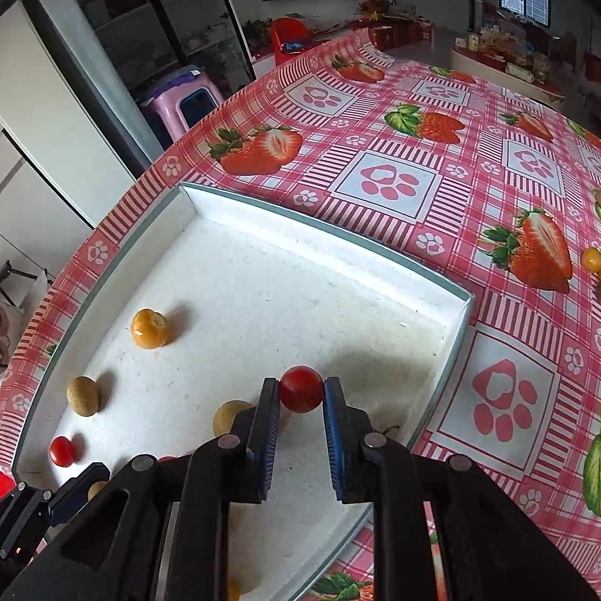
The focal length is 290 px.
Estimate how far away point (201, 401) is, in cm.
15.0
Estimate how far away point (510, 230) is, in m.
0.162
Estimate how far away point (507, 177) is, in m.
0.183
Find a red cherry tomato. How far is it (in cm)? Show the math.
Pixel: (300, 387)
Opposite edges: (301, 365), (301, 413)
Size in pixels = 413 - 365 = 48 px
Actual size ≈ 2.1 cm
Depth = focal length * actual size / size in pixels = 290 * 2.1 / 48 = 12.7 cm
